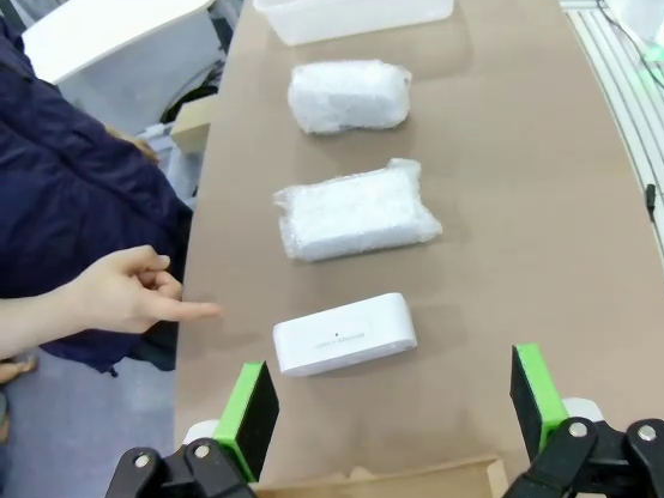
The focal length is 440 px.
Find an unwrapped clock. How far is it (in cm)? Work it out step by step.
Position in the image: (345, 335)
Opposite edges: (276, 355), (411, 318)
Apparent size = sqrt((411 - 276)^2 + (355 - 318)^2) = 140 px
True size ≈ 13.6 cm
Depth = focal length * true size / apparent size = 440 * 13.6 / 140 = 42.7 cm
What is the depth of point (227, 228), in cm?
55.6
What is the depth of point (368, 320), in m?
0.398
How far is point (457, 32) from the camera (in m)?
0.632
